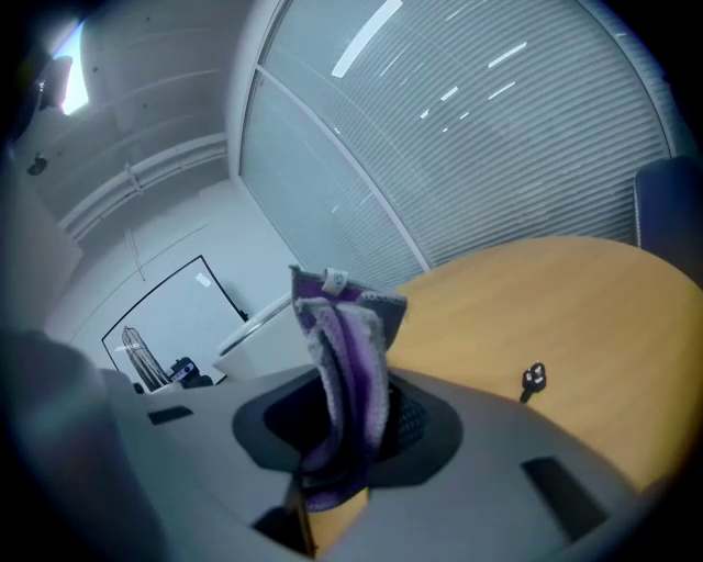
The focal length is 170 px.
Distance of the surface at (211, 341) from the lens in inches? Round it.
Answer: approximately 40 inches
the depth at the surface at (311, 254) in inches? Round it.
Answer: approximately 54 inches
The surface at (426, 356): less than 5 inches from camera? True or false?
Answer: false
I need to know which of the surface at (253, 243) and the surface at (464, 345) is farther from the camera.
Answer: the surface at (253, 243)
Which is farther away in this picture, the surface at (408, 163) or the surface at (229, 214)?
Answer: the surface at (229, 214)
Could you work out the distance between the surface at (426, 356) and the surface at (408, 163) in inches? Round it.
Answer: approximately 26 inches
